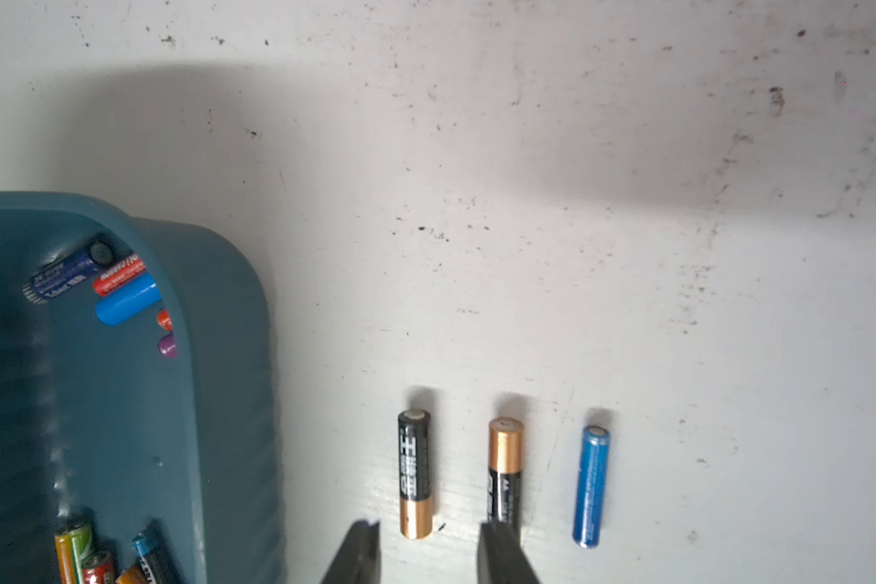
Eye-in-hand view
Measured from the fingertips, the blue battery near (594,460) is 10 centimetres away.
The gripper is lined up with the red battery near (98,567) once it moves 17 centimetres left and 14 centimetres down.
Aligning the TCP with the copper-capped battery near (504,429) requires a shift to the right.
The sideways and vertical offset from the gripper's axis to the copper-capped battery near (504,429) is 3 centimetres right and 4 centimetres down.
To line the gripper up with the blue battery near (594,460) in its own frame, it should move 7 centimetres right and 4 centimetres down.
